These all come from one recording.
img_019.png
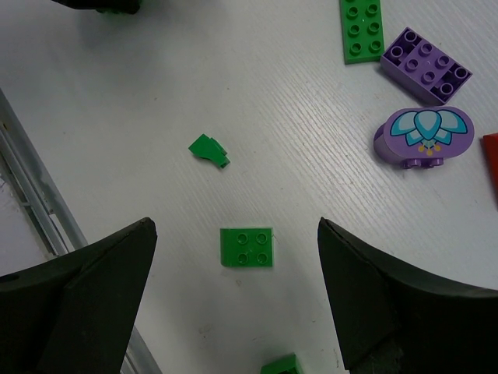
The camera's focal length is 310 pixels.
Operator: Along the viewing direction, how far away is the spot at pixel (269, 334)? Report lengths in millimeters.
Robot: 264
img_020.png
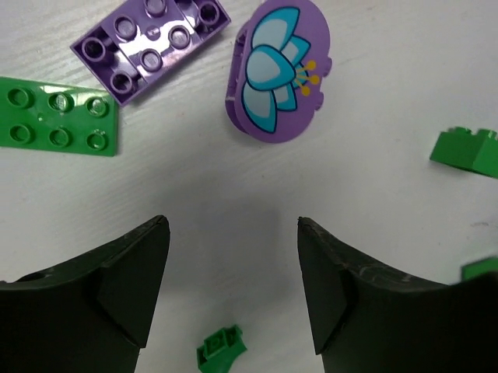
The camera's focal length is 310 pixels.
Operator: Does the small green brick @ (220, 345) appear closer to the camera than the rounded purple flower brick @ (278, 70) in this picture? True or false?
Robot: False
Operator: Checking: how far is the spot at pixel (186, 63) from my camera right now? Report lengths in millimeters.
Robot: 155
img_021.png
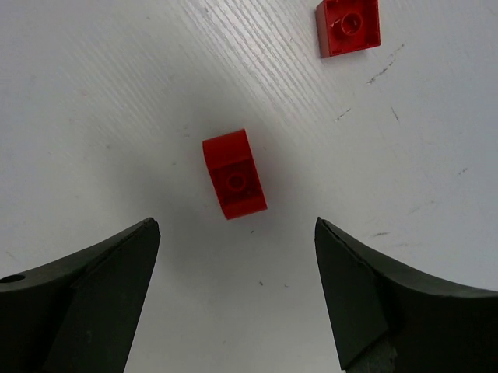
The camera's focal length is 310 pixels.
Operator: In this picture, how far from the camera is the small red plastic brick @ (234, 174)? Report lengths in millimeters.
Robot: 212
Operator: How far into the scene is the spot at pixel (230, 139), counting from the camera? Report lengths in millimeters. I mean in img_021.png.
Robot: 211
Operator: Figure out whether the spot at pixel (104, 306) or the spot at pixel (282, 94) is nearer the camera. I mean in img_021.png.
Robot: spot at pixel (104, 306)
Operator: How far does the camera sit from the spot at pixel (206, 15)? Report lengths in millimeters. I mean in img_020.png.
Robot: 135
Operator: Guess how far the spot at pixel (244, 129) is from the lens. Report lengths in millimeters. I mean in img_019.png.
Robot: 278
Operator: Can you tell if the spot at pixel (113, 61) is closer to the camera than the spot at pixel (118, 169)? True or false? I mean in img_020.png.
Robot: True
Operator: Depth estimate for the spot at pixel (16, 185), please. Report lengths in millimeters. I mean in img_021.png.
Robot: 229
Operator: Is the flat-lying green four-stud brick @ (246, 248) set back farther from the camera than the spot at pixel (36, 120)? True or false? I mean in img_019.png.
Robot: False
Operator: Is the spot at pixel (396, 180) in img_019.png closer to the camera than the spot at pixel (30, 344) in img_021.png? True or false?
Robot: False
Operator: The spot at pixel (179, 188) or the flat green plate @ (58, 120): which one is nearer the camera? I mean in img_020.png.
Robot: flat green plate @ (58, 120)
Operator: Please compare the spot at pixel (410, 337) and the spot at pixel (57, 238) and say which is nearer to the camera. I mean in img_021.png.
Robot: spot at pixel (410, 337)
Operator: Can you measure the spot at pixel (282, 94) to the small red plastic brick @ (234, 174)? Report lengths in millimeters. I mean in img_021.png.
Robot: 66
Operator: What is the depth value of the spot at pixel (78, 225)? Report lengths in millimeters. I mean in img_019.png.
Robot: 299
